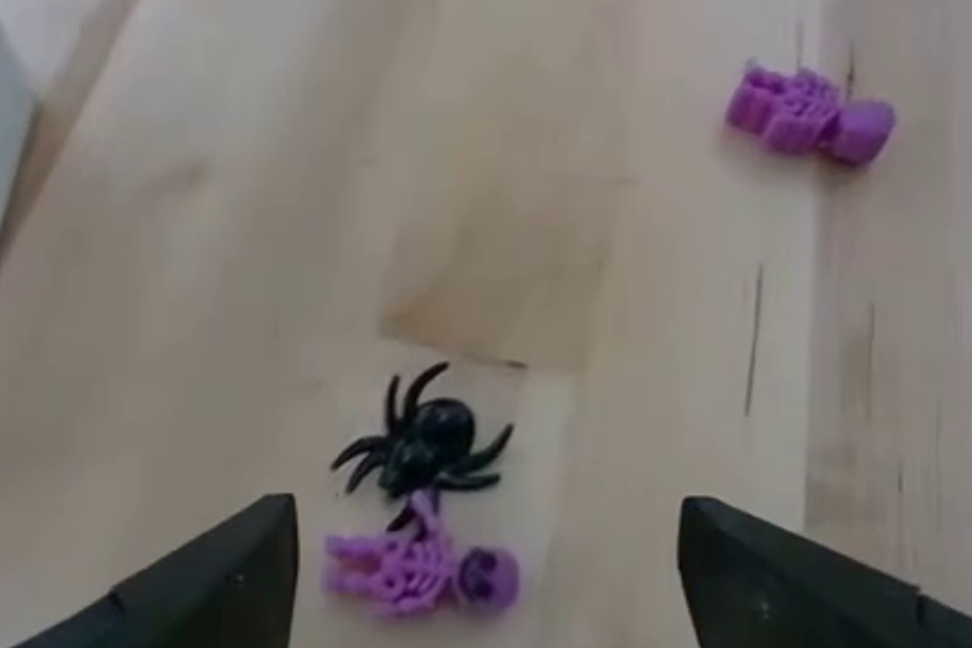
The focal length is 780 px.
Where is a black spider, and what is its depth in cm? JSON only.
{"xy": [425, 446], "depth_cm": 14.7}
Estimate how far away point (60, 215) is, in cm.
17.8
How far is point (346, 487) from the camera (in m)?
0.149
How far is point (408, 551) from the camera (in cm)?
13.6
